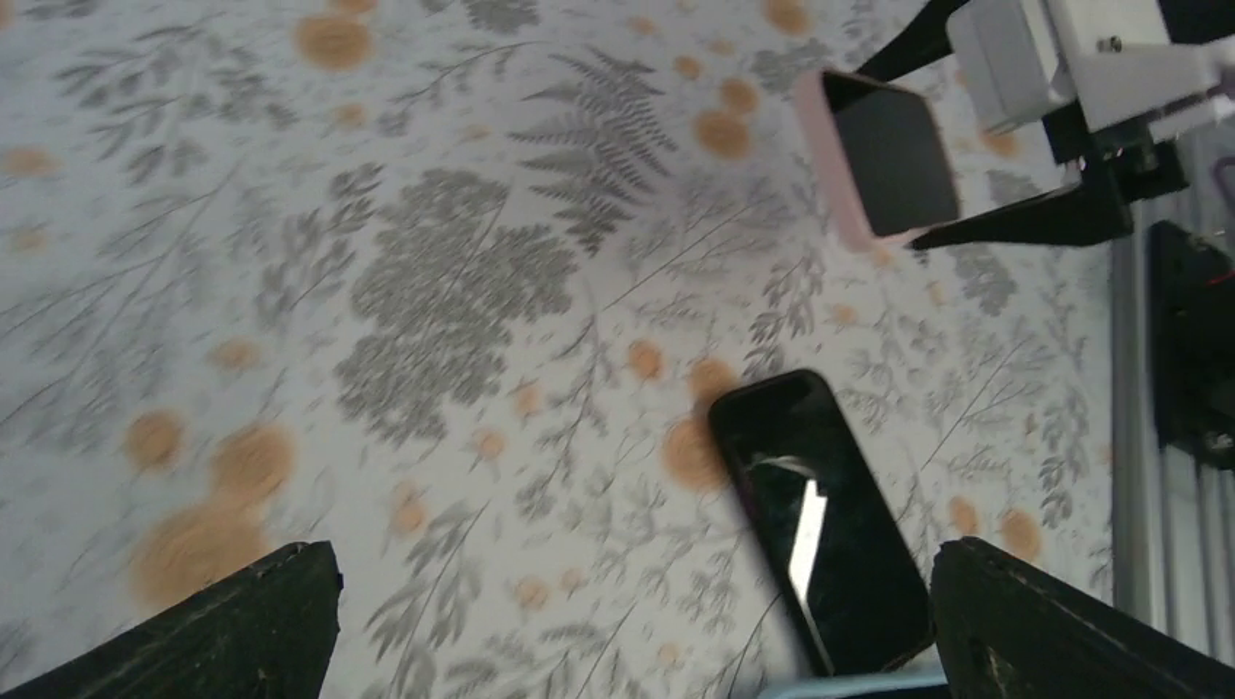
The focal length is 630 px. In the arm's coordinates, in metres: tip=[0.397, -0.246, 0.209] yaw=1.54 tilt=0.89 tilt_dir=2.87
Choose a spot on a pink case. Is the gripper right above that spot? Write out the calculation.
Pink case: pixel (833, 175)
Going straight down, the gripper lands at: (505, 609)
Error right in the image ≈ 0.109 m
Error up in the image ≈ 0.160 m
Image right, in the arm's axes = (cos(yaw), sin(yaw)) = (cos(1.54), sin(1.54)) = (0.031, 1.000)
Image up, in the arm's axes = (-sin(yaw), cos(yaw)) = (-1.000, 0.031)
Move = error right * image right + error up * image up = 0.109 * (0.031, 1.000) + 0.160 * (-1.000, 0.031) = (-0.157, 0.114) m
Goal = tip + move = (0.397, -0.246) + (-0.157, 0.114) = (0.240, -0.132) m
Distance to move = sqrt((-0.157)^2 + 0.114^2) = 0.194 m
Lined up (within 0.02 m)? 0.194 >= 0.02, so no
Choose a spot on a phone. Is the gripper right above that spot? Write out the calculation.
Phone: pixel (838, 557)
Going straight down, the gripper lands at: (505, 609)
Error right in the image ≈ 0.163 m
Error up in the image ≈ 0.025 m
Image right, in the arm's axes = (cos(yaw), sin(yaw)) = (cos(1.54), sin(1.54)) = (0.031, 1.000)
Image up, in the arm's axes = (-sin(yaw), cos(yaw)) = (-1.000, 0.031)
Move = error right * image right + error up * image up = 0.163 * (0.031, 1.000) + 0.025 * (-1.000, 0.031) = (-0.020, 0.164) m
Goal = tip + move = (0.397, -0.246) + (-0.020, 0.164) = (0.377, -0.082) m
Distance to move = sqrt((-0.020)^2 + 0.164^2) = 0.165 m
Lined up (within 0.02 m)? 0.165 >= 0.02, so no
